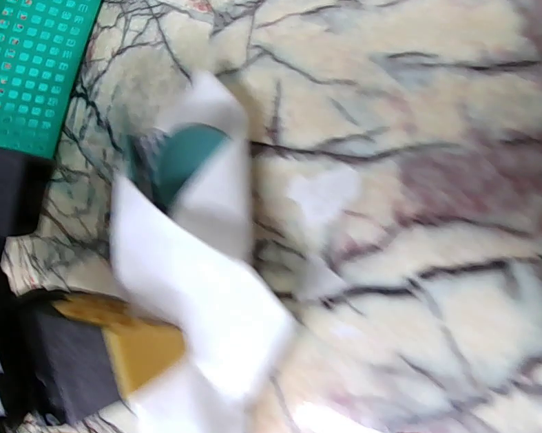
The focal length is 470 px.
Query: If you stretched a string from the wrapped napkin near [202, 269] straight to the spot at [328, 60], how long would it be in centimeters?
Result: 10.6 centimeters or so.
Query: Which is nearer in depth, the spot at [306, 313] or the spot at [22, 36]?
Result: The spot at [306, 313], I think.
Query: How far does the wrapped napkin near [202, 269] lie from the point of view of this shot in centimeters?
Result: Maybe 19.5 centimeters.
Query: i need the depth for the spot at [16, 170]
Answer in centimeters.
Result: That's 18.8 centimeters.
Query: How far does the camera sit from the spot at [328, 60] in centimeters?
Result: Approximately 19.6 centimeters.
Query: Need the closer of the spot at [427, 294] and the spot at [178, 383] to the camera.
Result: The spot at [427, 294] is nearer the lens.
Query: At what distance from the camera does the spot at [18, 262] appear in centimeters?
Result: Around 43.3 centimeters.
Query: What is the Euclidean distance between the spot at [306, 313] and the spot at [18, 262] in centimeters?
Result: ~36.8 centimeters
